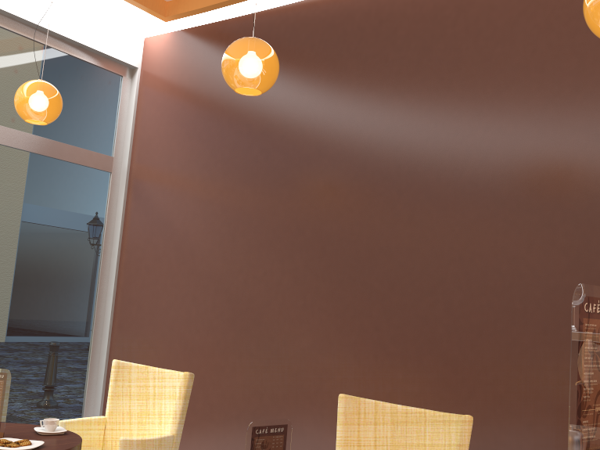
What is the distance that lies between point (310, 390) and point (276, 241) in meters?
1.12

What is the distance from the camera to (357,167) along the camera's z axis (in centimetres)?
483

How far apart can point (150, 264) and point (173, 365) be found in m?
0.90

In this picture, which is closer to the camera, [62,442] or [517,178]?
[62,442]

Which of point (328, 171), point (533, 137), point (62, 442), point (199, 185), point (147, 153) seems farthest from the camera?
point (147, 153)

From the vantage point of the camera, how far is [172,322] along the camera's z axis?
576 centimetres

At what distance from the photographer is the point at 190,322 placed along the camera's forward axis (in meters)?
5.64

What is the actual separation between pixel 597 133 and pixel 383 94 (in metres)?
1.59

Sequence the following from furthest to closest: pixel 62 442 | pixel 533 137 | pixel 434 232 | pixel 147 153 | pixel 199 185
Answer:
pixel 147 153 → pixel 199 185 → pixel 434 232 → pixel 533 137 → pixel 62 442

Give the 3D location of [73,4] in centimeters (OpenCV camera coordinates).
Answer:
(-190, -185, 585)

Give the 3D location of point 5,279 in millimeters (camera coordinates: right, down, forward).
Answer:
(-2280, 417, 5445)

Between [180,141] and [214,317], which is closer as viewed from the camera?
[214,317]

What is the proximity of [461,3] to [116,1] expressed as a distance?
3036 mm

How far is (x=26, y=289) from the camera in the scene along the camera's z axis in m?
5.59

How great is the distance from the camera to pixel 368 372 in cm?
453

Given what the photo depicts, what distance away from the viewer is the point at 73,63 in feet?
19.6

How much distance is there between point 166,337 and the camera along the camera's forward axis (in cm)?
577

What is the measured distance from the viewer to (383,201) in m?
4.64

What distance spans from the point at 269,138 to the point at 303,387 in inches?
74.8

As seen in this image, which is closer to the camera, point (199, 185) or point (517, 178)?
point (517, 178)

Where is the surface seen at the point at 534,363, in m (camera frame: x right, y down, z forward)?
(1.27, 0.75, 3.72)

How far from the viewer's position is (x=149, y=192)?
6149 mm

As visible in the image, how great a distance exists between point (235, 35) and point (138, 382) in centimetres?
297
